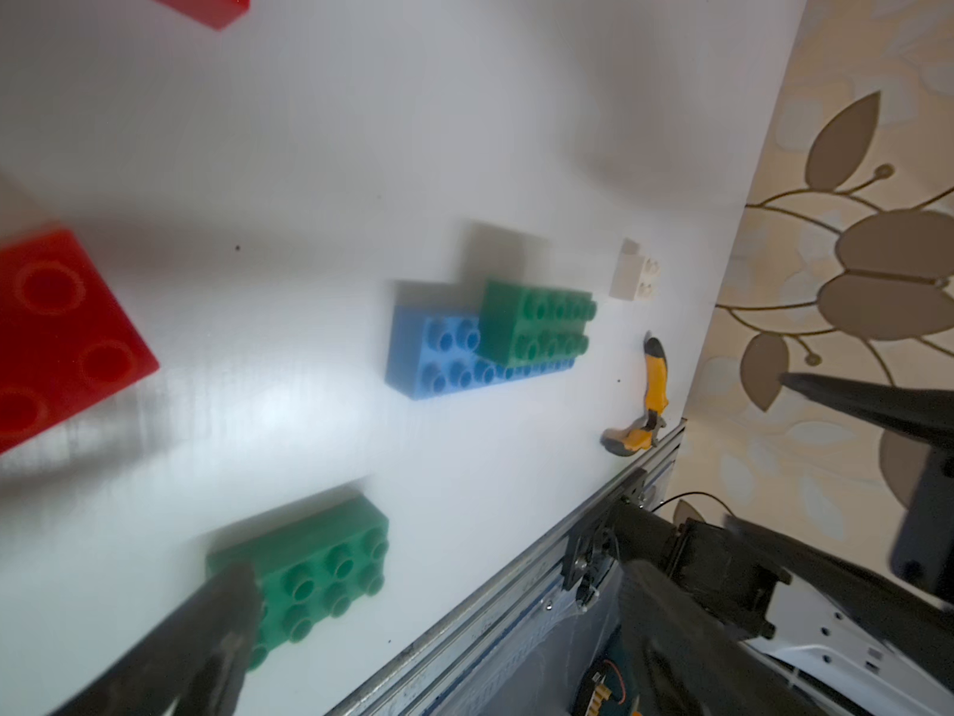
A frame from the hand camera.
Does moving the red lego brick @ (6, 341) leftward, as the camera sees it, eat into the gap between it and the green brick @ (316, 560)?
A. no
B. yes
A. no
Someone meant to say 'the left one' of the green brick @ (316, 560) and the red lego brick @ (6, 341), as the camera sees them, but said 'the right one' by mistake. Which did they intend, the red lego brick @ (6, 341) or the green brick @ (316, 560)?
A. the red lego brick
B. the green brick
A. the red lego brick
When painting this scene from back to front, would the green brick @ (316, 560) be painted before the red lego brick @ (6, 341)?
A. no
B. yes
B. yes
Suppose the lens is sharp at the distance of the red lego brick @ (6, 341). Is the green brick @ (316, 560) blurry from being behind the focus or in front of the focus?
A. behind the focus
B. in front of the focus
A. behind the focus
